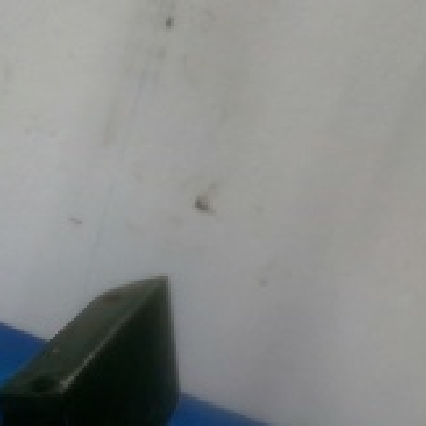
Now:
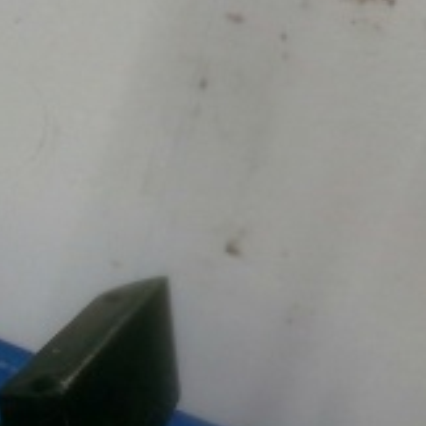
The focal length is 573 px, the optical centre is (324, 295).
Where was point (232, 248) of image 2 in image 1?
[202, 203]
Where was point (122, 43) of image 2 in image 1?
out of view
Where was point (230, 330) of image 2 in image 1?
[200, 292]
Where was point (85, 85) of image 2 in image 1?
[38, 23]
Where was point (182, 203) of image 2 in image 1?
[147, 154]
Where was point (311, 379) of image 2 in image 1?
[287, 345]
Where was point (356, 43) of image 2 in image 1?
out of view
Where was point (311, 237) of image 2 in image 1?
[287, 192]
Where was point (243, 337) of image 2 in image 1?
[214, 300]
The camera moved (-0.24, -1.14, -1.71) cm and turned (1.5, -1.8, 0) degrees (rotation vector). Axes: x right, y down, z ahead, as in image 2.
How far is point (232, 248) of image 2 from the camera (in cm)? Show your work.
In image 1: (202, 203)
Lens distortion: small
Without the rotation = (202, 203) rotated by (-1.5, 1.8, 0) degrees = (221, 219)
Disparity in y = 219 - 248 = -29 px
Pixels from centre = 219 - 295 = -76 px
Depth = (focal length · move down - pixels from centre · move ahead) / disparity = (573 · (-1.14) - (-76) · (-1.71)) / (-29) = (-653.22 - 129.96) / (-29) = -783.18 / (-29) = 27.0 cm
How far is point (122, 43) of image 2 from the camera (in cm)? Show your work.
In image 1: out of view, so can't triangulate
Depth by eye ≈ 25.8 cm
